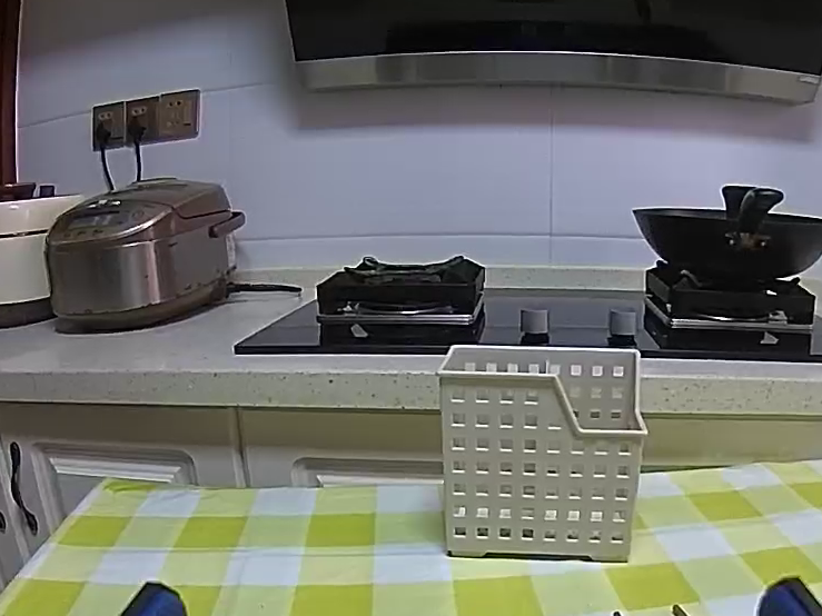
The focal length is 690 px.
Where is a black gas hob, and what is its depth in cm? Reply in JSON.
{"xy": [806, 344], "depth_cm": 78.2}
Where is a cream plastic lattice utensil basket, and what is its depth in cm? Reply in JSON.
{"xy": [541, 429], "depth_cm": 48.0}
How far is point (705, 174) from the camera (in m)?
1.160
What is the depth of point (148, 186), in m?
0.985
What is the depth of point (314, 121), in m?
1.181
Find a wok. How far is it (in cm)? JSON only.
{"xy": [744, 244], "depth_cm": 80.3}
